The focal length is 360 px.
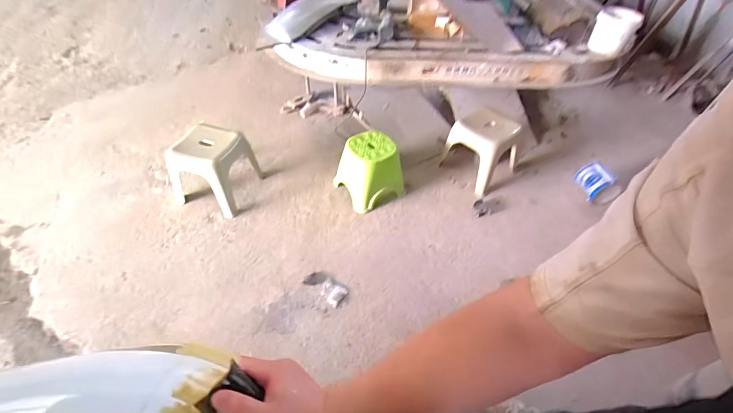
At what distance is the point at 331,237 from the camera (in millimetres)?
1734

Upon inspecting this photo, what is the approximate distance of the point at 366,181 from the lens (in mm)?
1721

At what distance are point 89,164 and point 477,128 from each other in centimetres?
211.0

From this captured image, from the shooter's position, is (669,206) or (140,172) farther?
(140,172)

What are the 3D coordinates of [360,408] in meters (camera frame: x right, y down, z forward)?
(-0.006, 0.204, 0.364)

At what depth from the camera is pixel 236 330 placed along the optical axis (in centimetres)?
138.6

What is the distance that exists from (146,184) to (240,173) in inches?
18.52

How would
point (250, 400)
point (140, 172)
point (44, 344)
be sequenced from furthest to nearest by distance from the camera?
point (140, 172)
point (44, 344)
point (250, 400)

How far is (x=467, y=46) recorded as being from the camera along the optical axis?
1822 millimetres

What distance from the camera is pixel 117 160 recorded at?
201.1cm

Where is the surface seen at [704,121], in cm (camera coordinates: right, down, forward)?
(25.1, -6.3, 26.7)

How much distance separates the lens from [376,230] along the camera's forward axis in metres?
1.753

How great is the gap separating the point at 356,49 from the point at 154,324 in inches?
57.14

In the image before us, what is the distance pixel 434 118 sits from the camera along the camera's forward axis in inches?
95.72

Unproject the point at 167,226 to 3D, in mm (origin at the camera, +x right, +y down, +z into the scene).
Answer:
(-947, 94, 1711)

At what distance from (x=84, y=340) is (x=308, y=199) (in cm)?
106.4

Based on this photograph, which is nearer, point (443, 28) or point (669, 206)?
point (669, 206)

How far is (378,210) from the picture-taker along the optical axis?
1.826 metres

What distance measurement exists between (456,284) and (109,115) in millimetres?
2292

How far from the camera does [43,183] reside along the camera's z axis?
1883mm

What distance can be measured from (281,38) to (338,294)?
121.4 centimetres

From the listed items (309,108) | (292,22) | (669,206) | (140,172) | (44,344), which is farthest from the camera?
(309,108)

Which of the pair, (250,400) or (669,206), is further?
(250,400)
